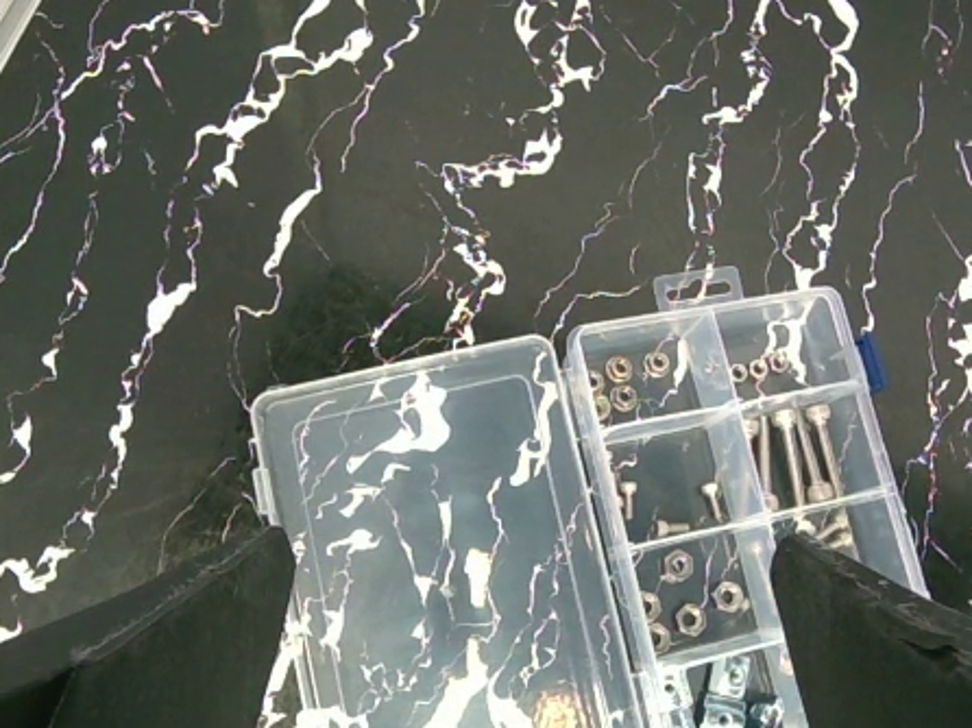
<question>Side of the box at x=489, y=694 with respect to the end effector: left or right?</question>
<answer>left</answer>
<question>How far must the arm move sideways so the gripper is aligned with the lid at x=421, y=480? Roughly is fine.</question>
<answer>left 5 cm</answer>
<question>Does the smaller nut at x=687, y=617 appear on the left or right relative to the tool tip?</question>
<answer>right</answer>
<question>Still short of the box after the jaws advance 10 cm straight ahead?</question>
<answer>no</answer>
<question>How far does the TCP still need to travel forward to reach the level of the smaller nut at x=687, y=617? Roughly is fine.</question>
<answer>~11 cm</answer>
